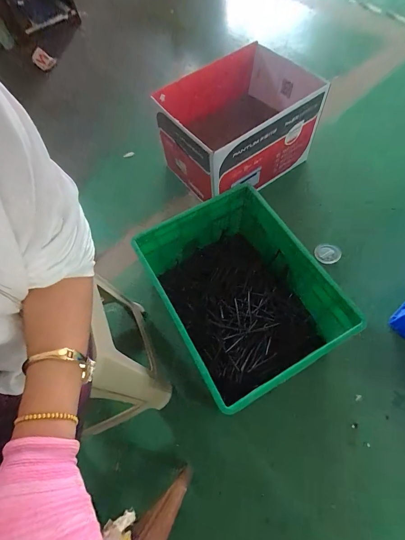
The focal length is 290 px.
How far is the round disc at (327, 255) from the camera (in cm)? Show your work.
Endpoints: (313, 253), (341, 253)
Real span ≈ 10.3 cm
Span in pixels = 341 - 313 = 28 px
Distance = focal length × real span / span in pixels = 290 × 10.3 / 28 = 106.7 cm
